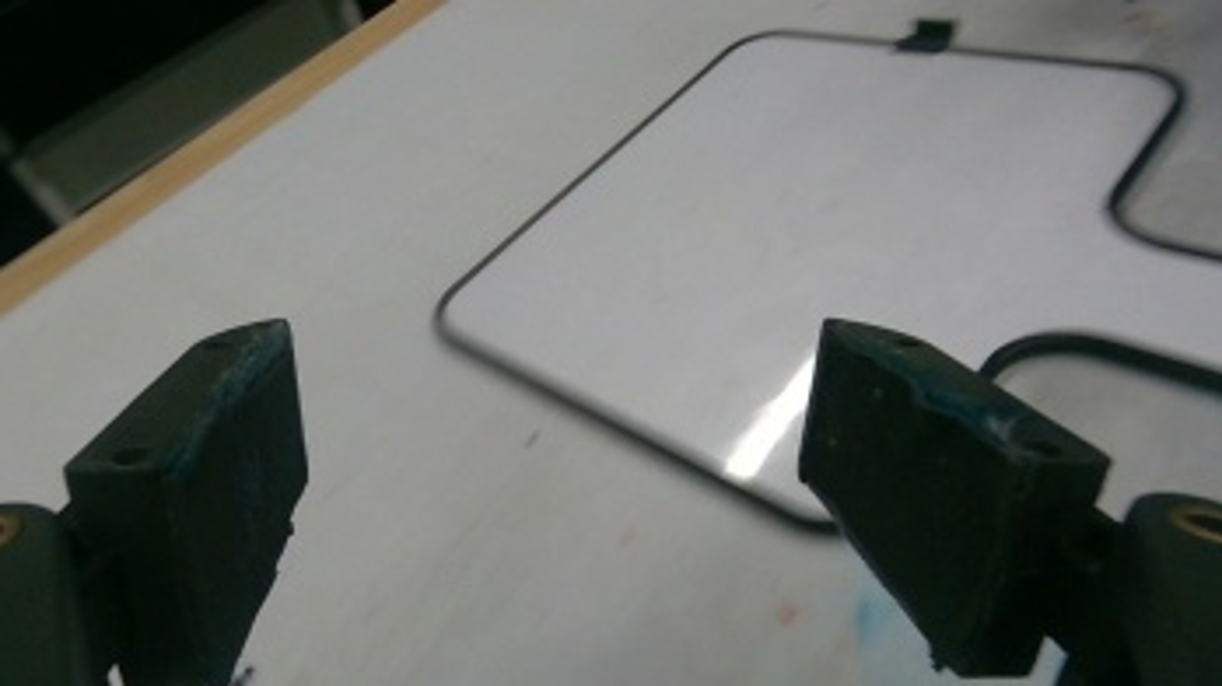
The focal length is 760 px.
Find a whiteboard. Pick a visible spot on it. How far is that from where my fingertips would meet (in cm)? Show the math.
Where the fingertips would meet: at (548, 387), depth ≈ 10.8 cm
Whiteboard: at (807, 225), depth ≈ 24.0 cm
Ahead = object depth - fingertip depth = 24.0 - 10.8 = 13.2 cm
Right of the fingertips ≈ 8.7 cm
Down from the fingertips ≈ -5.7 cm
Total distance = √(ahead² + right² + down²) = √(13.2² + 8.7² + (-5.7)²) = 16.8 cm
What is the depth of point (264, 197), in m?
0.36
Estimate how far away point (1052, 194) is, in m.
0.22
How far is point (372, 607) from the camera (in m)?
0.20
